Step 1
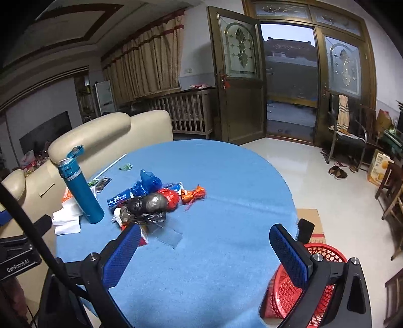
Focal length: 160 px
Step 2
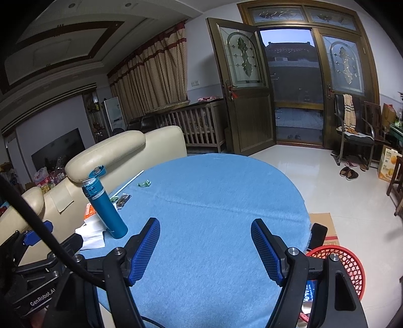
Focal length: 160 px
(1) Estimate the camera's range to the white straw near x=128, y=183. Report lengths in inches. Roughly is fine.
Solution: 31 in
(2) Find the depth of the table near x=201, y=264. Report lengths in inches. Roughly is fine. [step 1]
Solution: 11 in
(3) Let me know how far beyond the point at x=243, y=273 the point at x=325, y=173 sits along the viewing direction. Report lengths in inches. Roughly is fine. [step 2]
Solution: 49 in
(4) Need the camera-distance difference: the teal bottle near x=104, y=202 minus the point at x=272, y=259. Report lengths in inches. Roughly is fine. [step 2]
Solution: 13 in
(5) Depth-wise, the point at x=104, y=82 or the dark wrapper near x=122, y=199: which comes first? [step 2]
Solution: the dark wrapper near x=122, y=199
